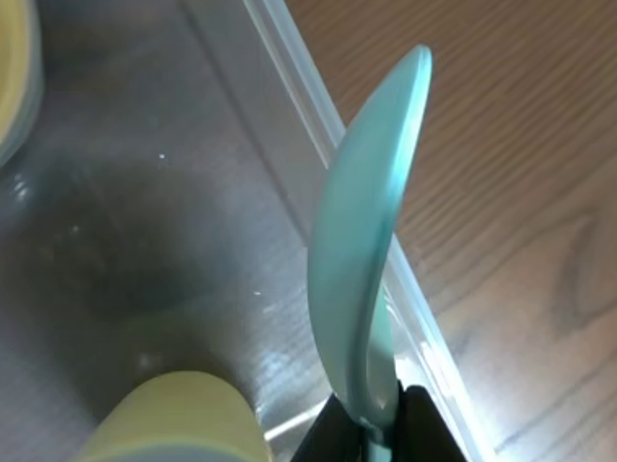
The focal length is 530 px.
> How do the spot at (x=581, y=143) and the spot at (x=62, y=67) compare, which is closer to the camera?
The spot at (x=62, y=67).
> Depth to the spot at (x=243, y=116), please.
About 22 centimeters.
> Tell me the distance from the camera to the spot at (x=215, y=183).
About 22 centimeters.
> Could you figure out which of the spot at (x=285, y=322) and the spot at (x=363, y=165) is farther away?
The spot at (x=285, y=322).
> distance from the spot at (x=215, y=183) to the spot at (x=581, y=143)?
About 18 centimeters.
